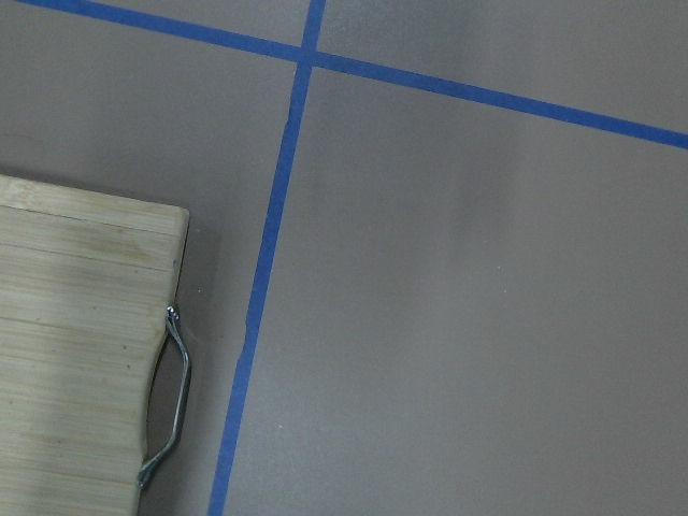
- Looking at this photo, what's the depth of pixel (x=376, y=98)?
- About 33.8 cm.
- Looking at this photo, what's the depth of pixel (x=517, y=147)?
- About 34.5 cm.
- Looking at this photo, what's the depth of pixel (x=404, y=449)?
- About 34.0 cm.
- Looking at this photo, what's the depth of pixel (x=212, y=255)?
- About 33.0 cm.
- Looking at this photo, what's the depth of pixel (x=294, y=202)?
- About 33.4 cm.
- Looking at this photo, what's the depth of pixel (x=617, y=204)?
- About 35.0 cm.
